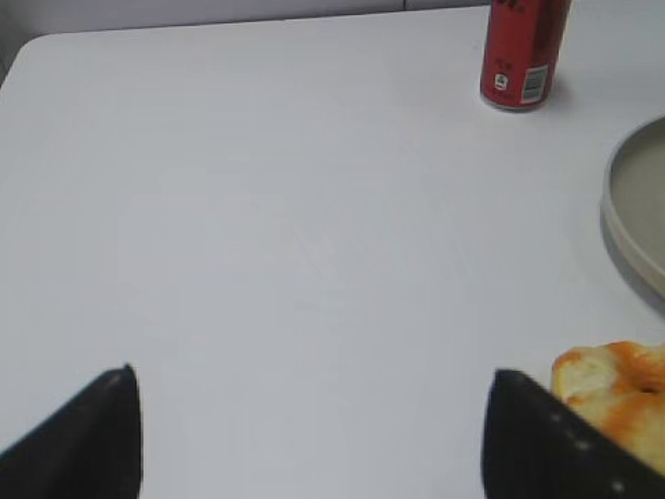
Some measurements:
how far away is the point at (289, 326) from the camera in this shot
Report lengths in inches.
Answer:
Somewhere near 15.9 inches.
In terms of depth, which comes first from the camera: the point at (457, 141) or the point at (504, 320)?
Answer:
It's the point at (504, 320).
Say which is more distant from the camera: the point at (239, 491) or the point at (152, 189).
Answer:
The point at (152, 189), I'd say.
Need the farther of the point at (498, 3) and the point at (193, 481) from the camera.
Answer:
Farther: the point at (498, 3)
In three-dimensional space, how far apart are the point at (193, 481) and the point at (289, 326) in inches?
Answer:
About 4.1 inches, straight-line.
